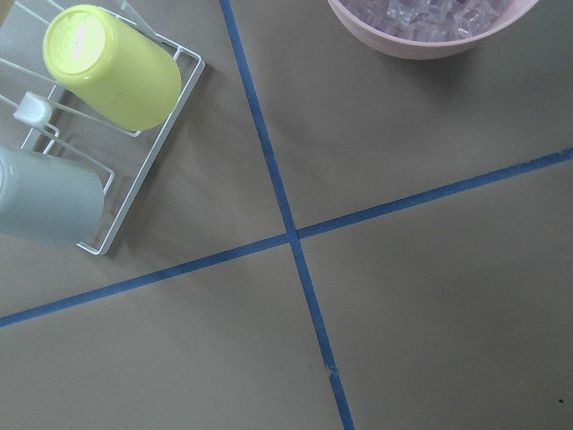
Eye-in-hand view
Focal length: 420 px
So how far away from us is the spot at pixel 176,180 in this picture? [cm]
around 42.4 cm

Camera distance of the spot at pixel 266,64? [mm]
around 421 mm

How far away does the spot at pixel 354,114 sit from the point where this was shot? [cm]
around 41.0 cm

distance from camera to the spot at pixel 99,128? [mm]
around 434 mm

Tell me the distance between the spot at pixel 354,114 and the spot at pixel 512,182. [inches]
around 6.4 in

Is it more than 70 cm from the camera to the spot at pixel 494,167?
no

